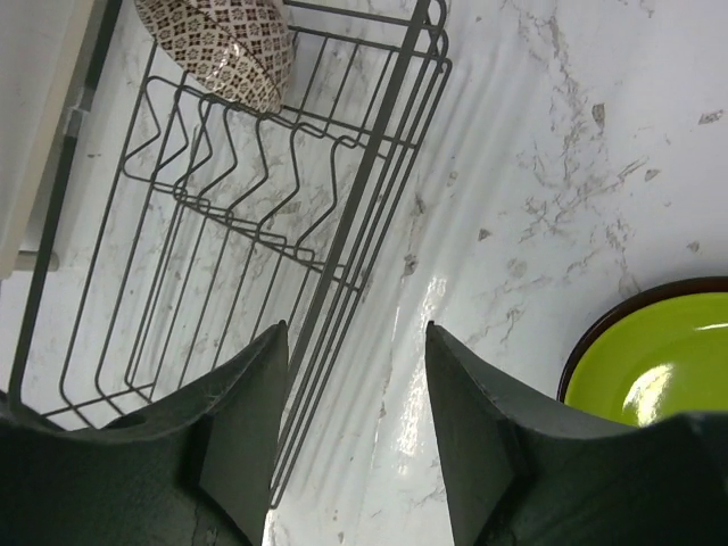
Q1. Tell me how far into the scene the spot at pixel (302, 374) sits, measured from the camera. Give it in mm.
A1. 371 millimeters

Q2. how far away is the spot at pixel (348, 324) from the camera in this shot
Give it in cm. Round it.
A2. 35 centimeters

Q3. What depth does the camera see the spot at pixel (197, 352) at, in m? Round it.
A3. 0.43 meters

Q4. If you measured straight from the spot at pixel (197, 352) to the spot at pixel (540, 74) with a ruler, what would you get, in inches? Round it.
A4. 15 inches

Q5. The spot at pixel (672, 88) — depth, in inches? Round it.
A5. 10 inches

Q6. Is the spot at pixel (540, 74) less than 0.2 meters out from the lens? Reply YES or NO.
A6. NO

